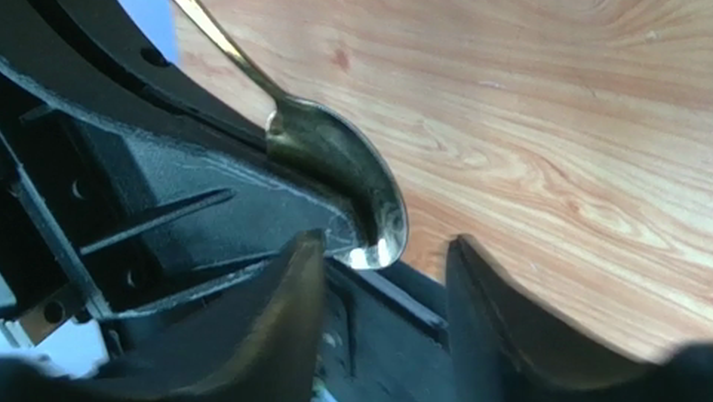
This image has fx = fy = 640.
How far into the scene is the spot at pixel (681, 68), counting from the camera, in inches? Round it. That's 8 inches.
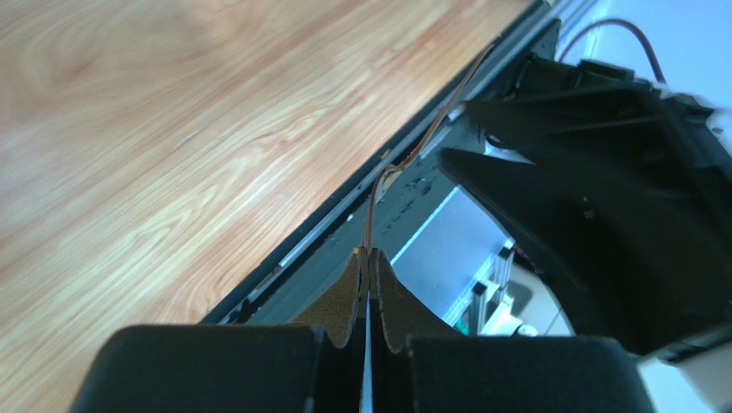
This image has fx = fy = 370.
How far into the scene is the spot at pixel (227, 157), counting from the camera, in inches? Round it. That's 9 inches.
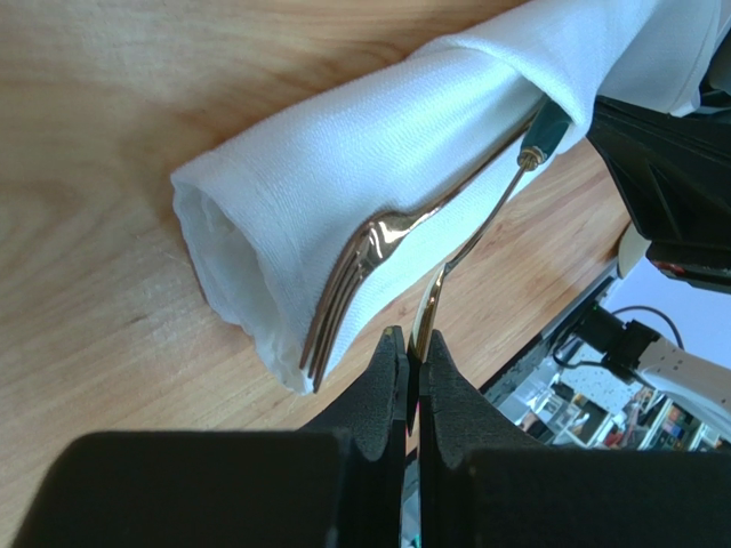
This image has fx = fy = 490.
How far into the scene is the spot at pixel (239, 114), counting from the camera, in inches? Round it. That's 4 inches.
